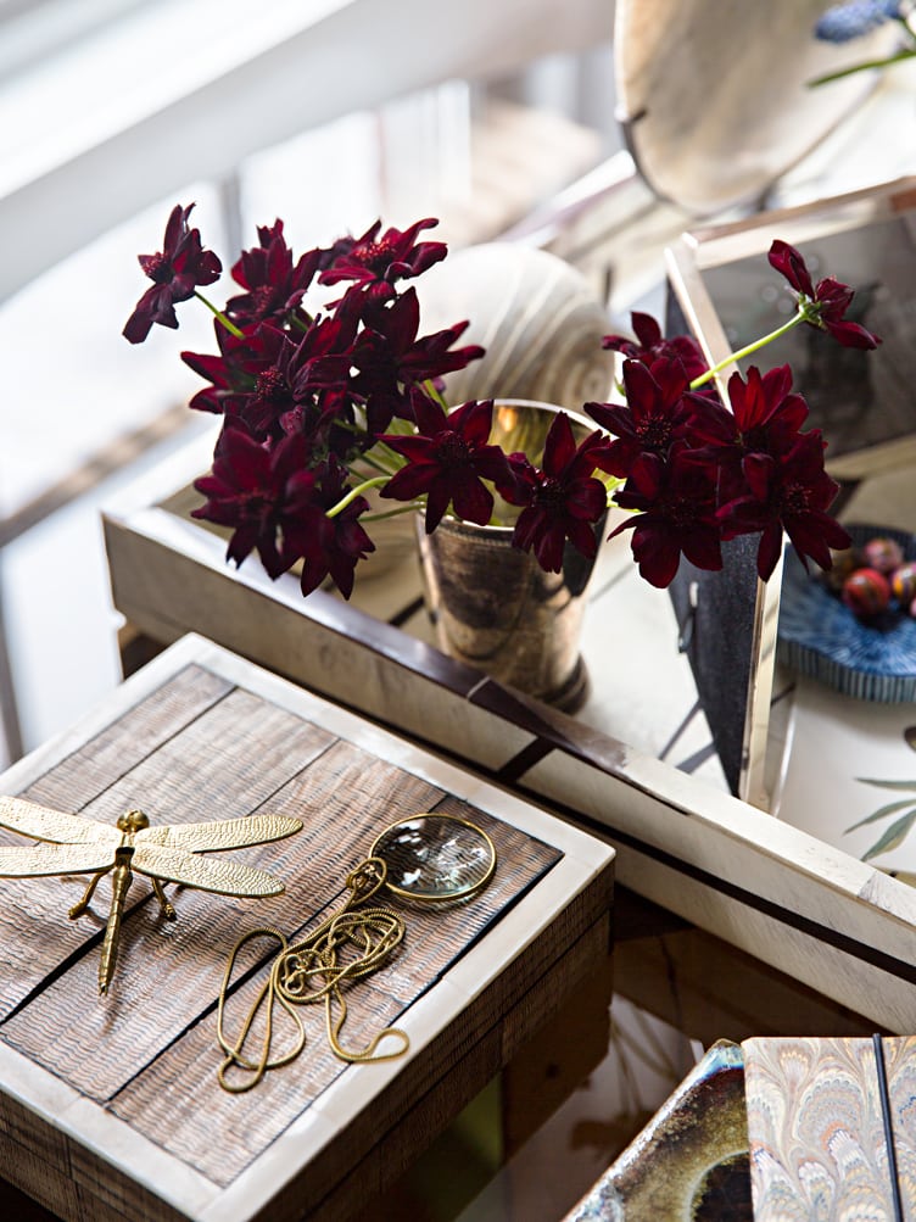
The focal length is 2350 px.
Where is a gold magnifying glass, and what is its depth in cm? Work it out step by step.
Position in the image: (435, 858)
Endpoints: (370, 853), (495, 861)
Size in pixels = √((495 − 370)² + (861 − 853)²) = 125 px
True size ≈ 4.7 cm
Distance = focal length × true size ÷ size in pixels = 2350 × 4.7 ÷ 125 = 88.4 cm
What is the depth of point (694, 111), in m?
1.226
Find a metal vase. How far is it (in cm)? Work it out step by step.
Position in the image: (510, 586)
Endpoints: (498, 403), (520, 690)
Size in pixels = √((520 − 498)² + (690 − 403)²) = 288 px
True size ≈ 11.9 cm
Distance = focal length × true size ÷ size in pixels = 2350 × 11.9 ÷ 288 = 97.1 cm
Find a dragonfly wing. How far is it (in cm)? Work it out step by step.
Position in the image: (219, 833)
Endpoints: (134, 841), (301, 826)
Size in pixels = √((301 − 134)² + (841 − 826)²) = 168 px
True size ≈ 6.2 cm
Distance = focal length × true size ÷ size in pixels = 2350 × 6.2 ÷ 168 = 86.7 cm
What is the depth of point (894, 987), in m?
0.869
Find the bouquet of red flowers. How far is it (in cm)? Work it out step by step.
Position in the image: (448, 462)
Endpoints: (124, 334), (833, 486)
Size in pixels = √((833 − 124)² + (486 − 334)²) = 725 px
True size ≈ 26.1 cm
Distance = focal length × true size ÷ size in pixels = 2350 × 26.1 ÷ 725 = 84.6 cm
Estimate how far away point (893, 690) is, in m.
1.007
